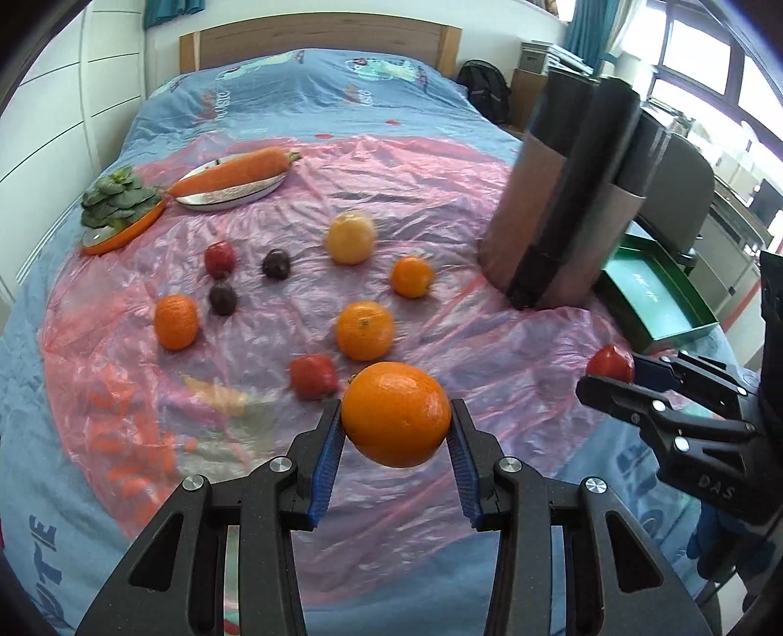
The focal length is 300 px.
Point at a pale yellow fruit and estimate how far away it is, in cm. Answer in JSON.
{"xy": [352, 235], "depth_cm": 26.5}
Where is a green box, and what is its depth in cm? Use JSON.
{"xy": [642, 288], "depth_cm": 34.5}
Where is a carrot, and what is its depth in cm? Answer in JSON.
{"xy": [262, 164], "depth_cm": 35.7}
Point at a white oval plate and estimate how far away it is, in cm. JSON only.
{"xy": [221, 199], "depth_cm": 33.0}
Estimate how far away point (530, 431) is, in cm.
19.7
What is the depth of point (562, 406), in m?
0.210
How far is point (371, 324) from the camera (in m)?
0.213
